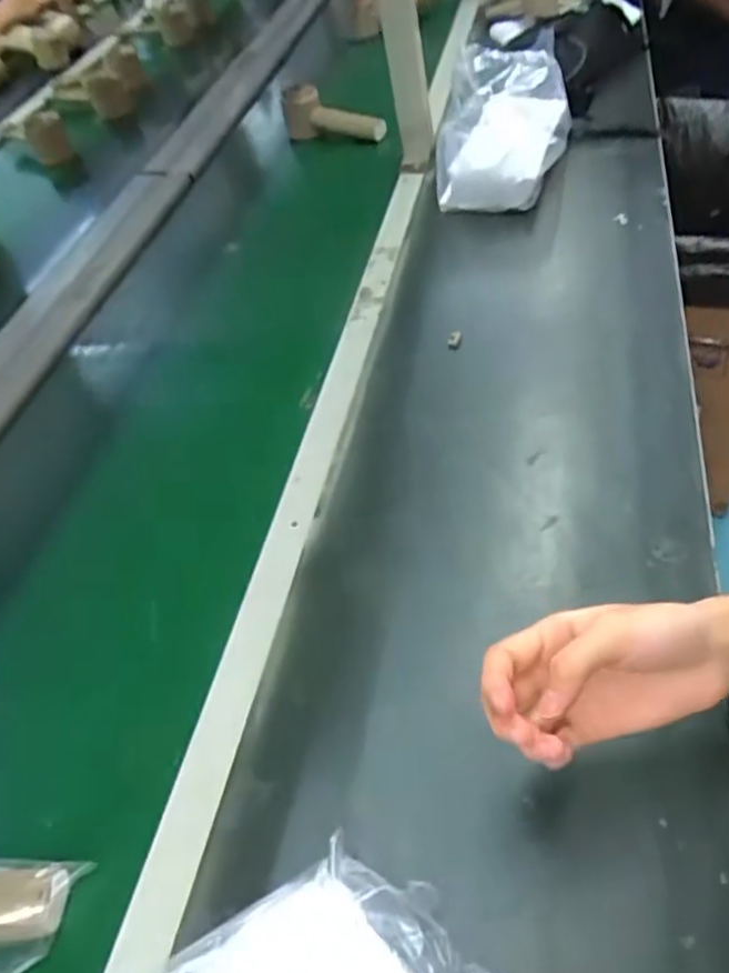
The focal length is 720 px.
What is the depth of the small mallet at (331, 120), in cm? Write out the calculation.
Edge pixels: (284, 119), (385, 121)
True size ≈ 14.2 cm
Size in the image = sqrt((385 - 284)^2 + (121 - 119)^2) = 101 px
Distance = focal length * true size / size in the image = 720 * 14.2 / 101 = 101.2 cm
